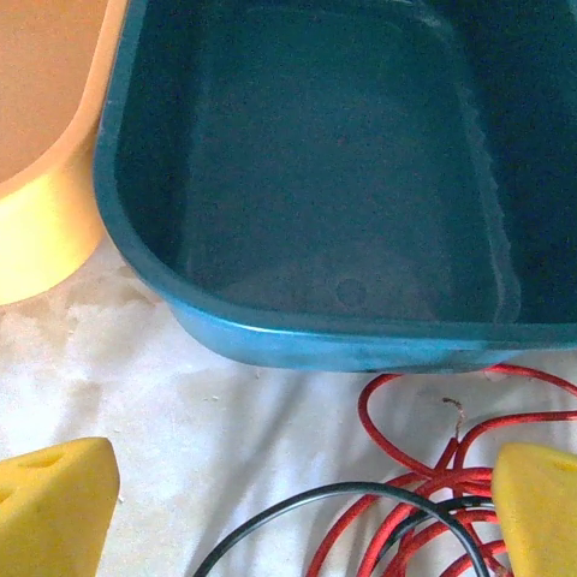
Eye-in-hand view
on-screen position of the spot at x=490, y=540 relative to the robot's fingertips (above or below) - Below.
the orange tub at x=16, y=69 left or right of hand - Left.
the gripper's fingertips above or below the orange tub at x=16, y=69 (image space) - Below.
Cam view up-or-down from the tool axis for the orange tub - Up.
